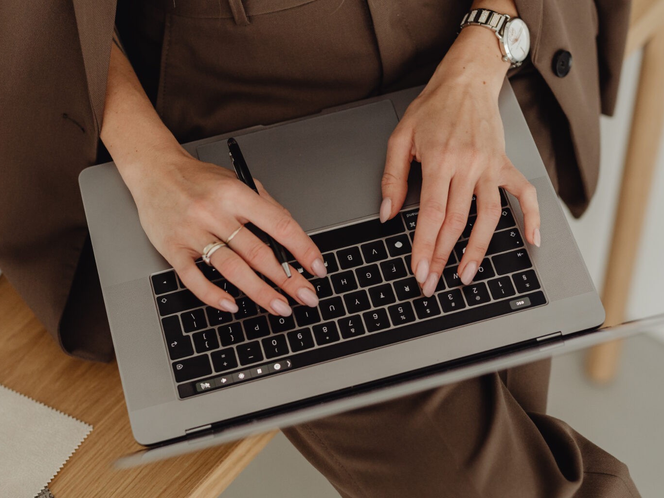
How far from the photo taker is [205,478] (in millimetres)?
604

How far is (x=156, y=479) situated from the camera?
0.62m

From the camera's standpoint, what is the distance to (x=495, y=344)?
1.92 feet

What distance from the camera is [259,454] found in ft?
4.85

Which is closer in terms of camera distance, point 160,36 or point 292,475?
point 160,36

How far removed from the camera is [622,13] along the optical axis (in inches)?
31.6

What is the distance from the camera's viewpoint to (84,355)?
68 cm

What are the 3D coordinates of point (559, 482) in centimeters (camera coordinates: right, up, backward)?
(21, -21, -63)

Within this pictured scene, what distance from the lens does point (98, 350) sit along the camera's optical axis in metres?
0.69

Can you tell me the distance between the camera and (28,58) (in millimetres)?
617

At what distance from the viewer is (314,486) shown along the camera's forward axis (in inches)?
54.8

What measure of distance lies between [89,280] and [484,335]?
0.41 metres

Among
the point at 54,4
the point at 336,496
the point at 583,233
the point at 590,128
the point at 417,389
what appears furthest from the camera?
the point at 583,233

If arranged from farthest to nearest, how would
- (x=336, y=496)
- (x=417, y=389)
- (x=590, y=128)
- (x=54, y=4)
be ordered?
(x=336, y=496) > (x=590, y=128) > (x=54, y=4) > (x=417, y=389)

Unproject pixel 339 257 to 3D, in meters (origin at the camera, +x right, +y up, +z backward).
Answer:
(0.01, -0.01, -0.61)

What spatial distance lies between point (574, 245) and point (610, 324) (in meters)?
0.87

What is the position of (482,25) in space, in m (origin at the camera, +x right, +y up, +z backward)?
(0.16, 0.24, -0.72)

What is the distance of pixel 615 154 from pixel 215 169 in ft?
3.46

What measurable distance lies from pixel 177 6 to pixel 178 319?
1.02ft

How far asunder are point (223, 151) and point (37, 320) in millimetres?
286

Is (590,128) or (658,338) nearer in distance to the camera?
(590,128)

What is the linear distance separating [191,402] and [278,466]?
0.94 meters

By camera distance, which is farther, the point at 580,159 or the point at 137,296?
the point at 580,159
